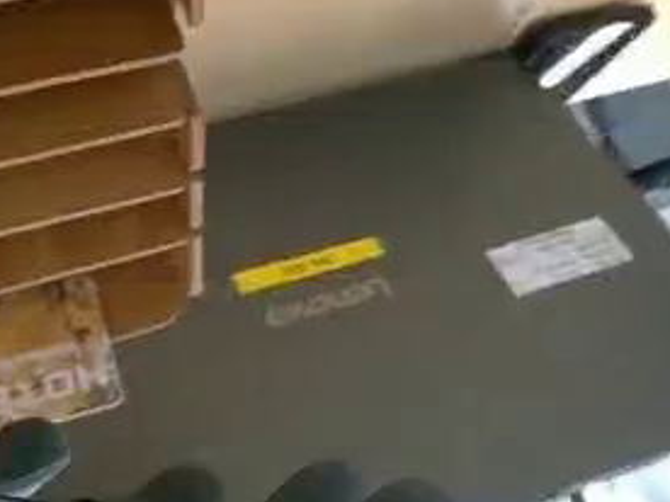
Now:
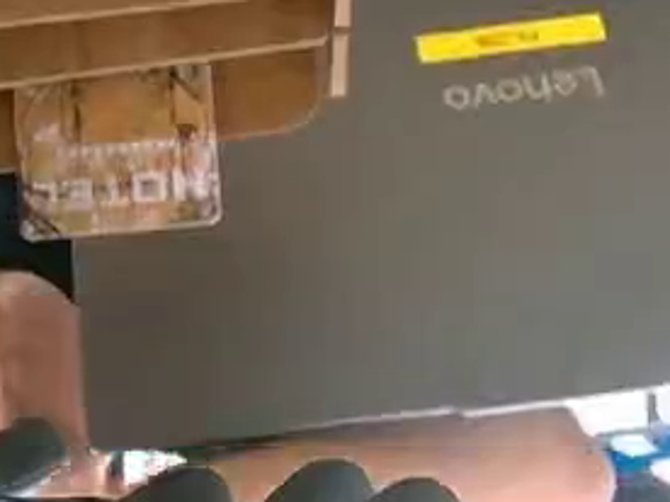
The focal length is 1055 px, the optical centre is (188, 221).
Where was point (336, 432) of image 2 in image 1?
out of view
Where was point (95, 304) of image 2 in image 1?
out of view
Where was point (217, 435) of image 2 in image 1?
out of view
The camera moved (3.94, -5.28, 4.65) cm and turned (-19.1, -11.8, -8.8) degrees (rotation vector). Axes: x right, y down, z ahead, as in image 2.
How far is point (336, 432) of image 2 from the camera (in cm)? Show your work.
Same point in image 1: out of view, so can't triangulate
Estimated depth ≈ 37.7 cm
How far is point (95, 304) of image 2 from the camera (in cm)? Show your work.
Same point in image 1: out of view, so can't triangulate
Estimated depth ≈ 39.6 cm
